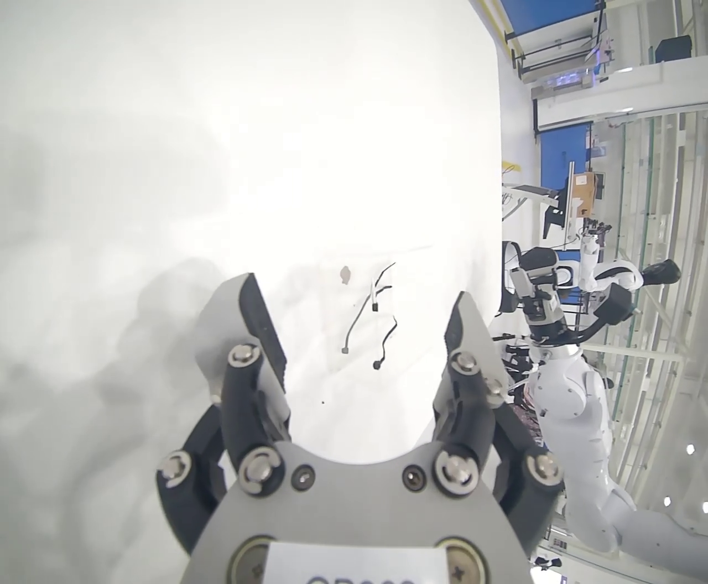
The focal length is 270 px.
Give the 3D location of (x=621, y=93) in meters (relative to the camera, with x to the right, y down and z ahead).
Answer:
(4.415, -3.372, 3.940)

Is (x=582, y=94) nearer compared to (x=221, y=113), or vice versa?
(x=221, y=113)

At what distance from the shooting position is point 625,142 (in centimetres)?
428.2

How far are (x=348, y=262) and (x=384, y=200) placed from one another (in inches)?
2.95

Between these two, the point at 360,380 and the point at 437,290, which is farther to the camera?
the point at 437,290

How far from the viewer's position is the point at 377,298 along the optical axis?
245 millimetres

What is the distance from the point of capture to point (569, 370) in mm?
430

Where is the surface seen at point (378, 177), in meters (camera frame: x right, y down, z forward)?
(0.016, -0.101, 0.232)

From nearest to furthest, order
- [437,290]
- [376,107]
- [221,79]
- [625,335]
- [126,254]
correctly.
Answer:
[126,254], [221,79], [376,107], [437,290], [625,335]

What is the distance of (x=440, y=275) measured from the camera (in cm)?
35.8

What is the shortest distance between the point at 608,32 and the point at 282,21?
5900mm

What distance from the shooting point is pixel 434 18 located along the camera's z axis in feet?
0.963

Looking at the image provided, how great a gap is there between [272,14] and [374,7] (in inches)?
4.90

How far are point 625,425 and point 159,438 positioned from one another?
7.422 metres

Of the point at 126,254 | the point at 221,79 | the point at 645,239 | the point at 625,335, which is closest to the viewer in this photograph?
the point at 126,254

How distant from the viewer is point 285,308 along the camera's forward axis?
165 millimetres

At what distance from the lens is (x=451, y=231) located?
14.90 inches

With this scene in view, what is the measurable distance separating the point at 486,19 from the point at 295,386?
4.148 meters

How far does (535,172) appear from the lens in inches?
201.37

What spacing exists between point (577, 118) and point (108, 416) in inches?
272.82

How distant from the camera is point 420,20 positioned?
0.884ft

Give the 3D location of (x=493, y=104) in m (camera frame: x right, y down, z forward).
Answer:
(0.270, -0.384, 0.521)
